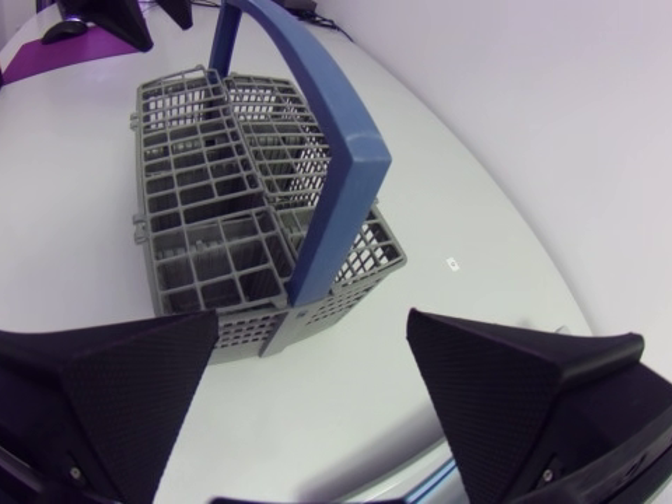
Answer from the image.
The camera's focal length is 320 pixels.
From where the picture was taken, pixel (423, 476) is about 22.8 cm away.
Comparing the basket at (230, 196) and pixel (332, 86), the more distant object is the basket at (230, 196).
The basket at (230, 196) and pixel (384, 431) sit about 22.9 cm from each other.
